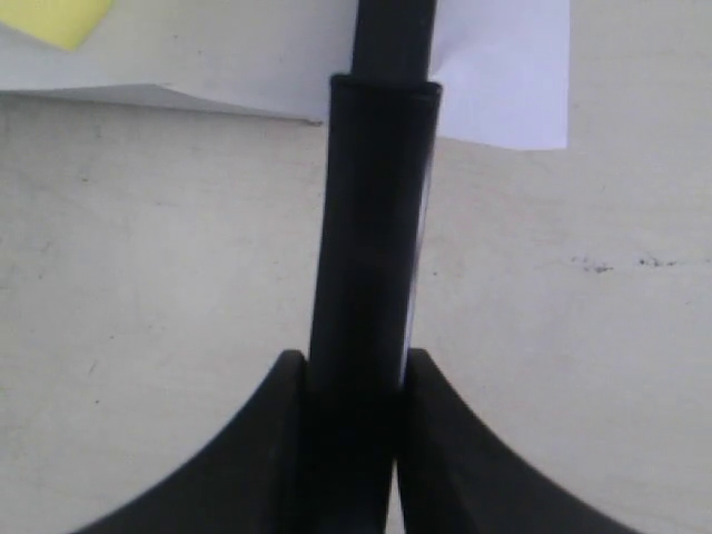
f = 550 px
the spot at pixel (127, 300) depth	17.8 cm
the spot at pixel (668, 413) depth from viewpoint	15.8 cm
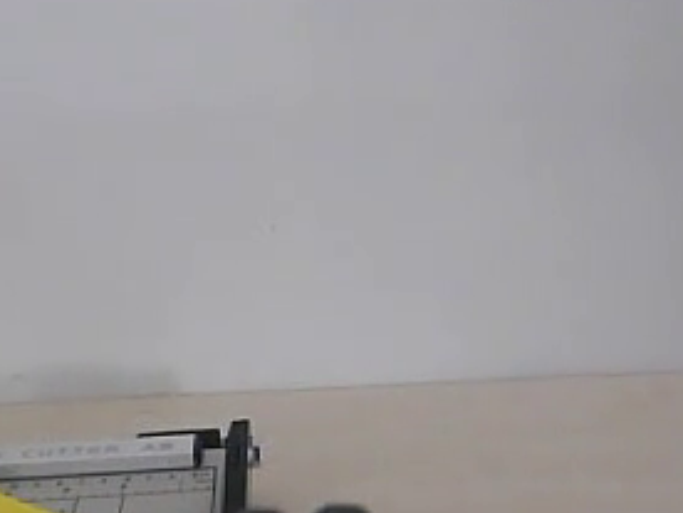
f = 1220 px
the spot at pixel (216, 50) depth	64.3 cm
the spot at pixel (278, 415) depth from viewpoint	68.5 cm
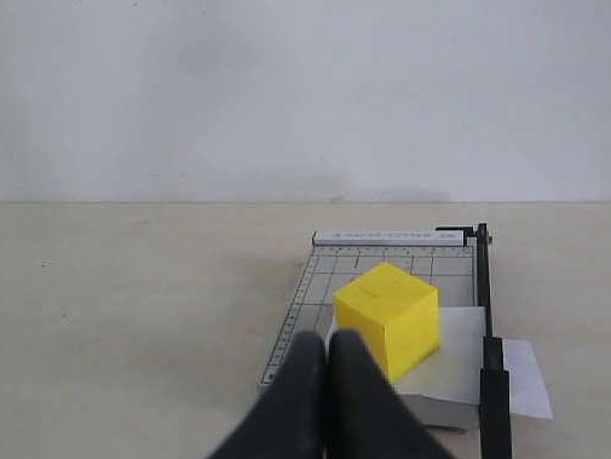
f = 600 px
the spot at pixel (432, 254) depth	61.4 cm
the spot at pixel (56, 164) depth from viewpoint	91.4 cm
